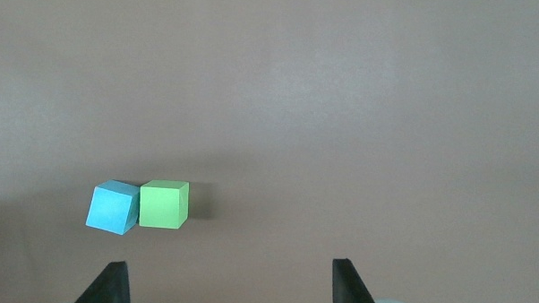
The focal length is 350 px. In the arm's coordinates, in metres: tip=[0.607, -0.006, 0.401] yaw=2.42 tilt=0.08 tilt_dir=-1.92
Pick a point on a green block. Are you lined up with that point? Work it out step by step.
Green block: pixel (164, 203)
Spot straight below the gripper: (253, 165)
Offset right in the picture: about -0.131 m
Offset up in the picture: about -0.048 m
Picture right, in the arm's axes = (cos(yaw), sin(yaw)) = (cos(2.42), sin(2.42)) = (-0.751, 0.661)
Picture up, in the arm's axes = (-sin(yaw), cos(yaw)) = (-0.661, -0.751)
Move = offset right * picture right + offset up * picture up = -0.131 * (-0.751, 0.661) + (-0.048) * (-0.661, -0.751) = (0.130, -0.051) m
Goal = tip + move = (0.607, -0.006) + (0.130, -0.051) = (0.737, -0.057) m
Length of the move = sqrt(0.130^2 + (-0.051)^2) = 0.140 m
Lined up (within 0.02 m)? 0.140 >= 0.02, so no
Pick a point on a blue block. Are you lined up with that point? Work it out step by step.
Blue block: pixel (114, 209)
Spot straight below the gripper: (253, 165)
Offset right in the picture: about -0.207 m
Offset up in the picture: about -0.057 m
Picture right, in the arm's axes = (cos(yaw), sin(yaw)) = (cos(2.42), sin(2.42)) = (-0.751, 0.661)
Picture up, in the arm's axes = (-sin(yaw), cos(yaw)) = (-0.661, -0.751)
Move = offset right * picture right + offset up * picture up = -0.207 * (-0.751, 0.661) + (-0.057) * (-0.661, -0.751) = (0.193, -0.094) m
Goal = tip + move = (0.607, -0.006) + (0.193, -0.094) = (0.800, -0.100) m
Length of the move = sqrt(0.193^2 + (-0.094)^2) = 0.215 m
Lined up (within 0.02 m)? 0.215 >= 0.02, so no
